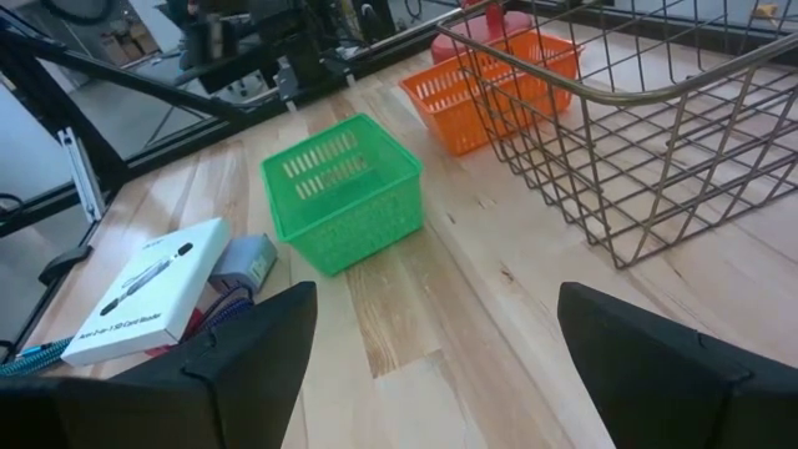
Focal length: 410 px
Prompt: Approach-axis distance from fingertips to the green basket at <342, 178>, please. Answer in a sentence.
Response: The fingertips would draw even with the green basket at <342, 178> after a forward move of 12.1in.

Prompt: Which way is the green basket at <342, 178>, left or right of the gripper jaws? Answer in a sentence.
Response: Measured against the claw, the green basket at <342, 178> lies left.

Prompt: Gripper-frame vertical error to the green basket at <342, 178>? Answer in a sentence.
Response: The up/down move of the end effector in its own frame that lines it up with the green basket at <342, 178> is 1.7in down.

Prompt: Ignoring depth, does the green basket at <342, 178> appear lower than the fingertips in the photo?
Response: No.

